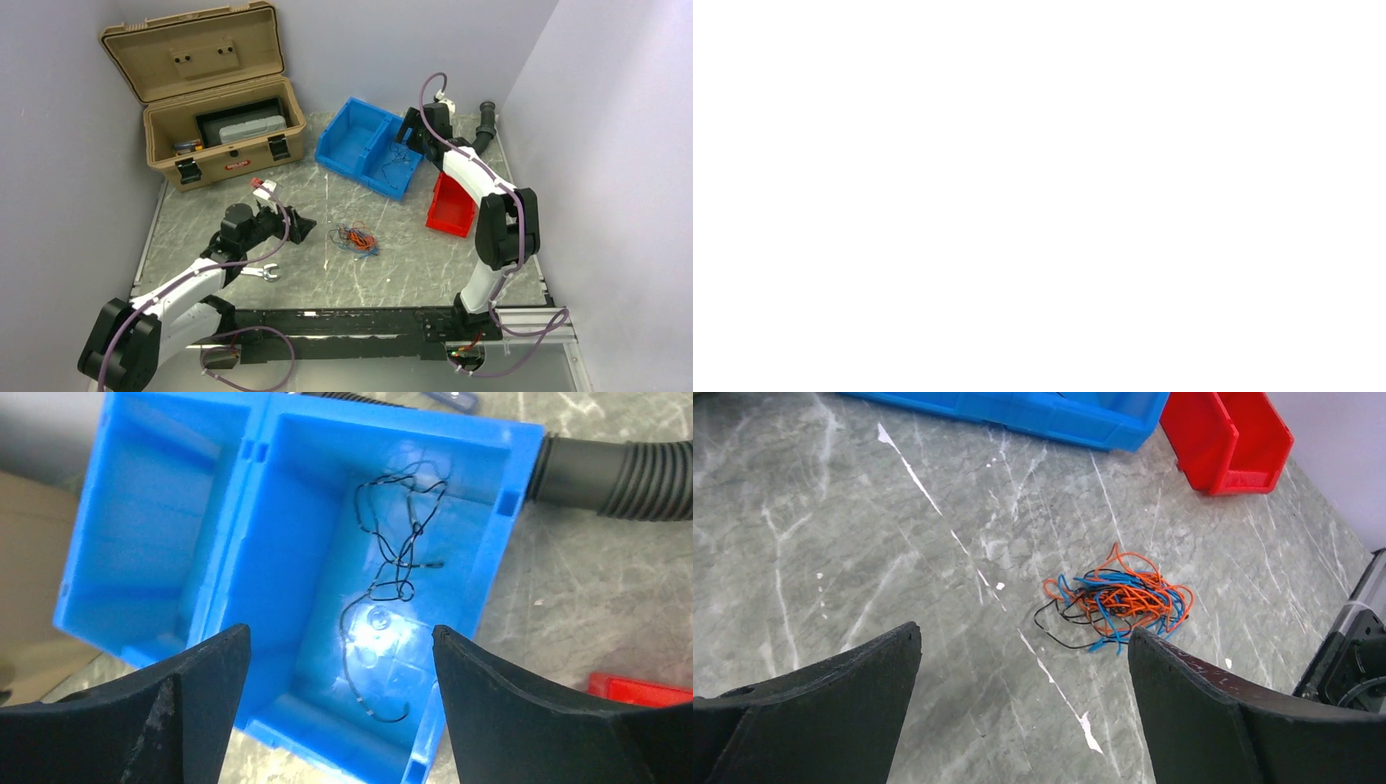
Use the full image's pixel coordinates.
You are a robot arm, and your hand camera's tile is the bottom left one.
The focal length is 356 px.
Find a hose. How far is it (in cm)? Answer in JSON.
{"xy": [621, 473], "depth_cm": 20.4}
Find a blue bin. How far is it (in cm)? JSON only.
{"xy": [249, 514], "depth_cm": 21.4}
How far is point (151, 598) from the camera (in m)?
0.34
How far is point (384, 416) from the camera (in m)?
0.18
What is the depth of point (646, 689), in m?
0.17
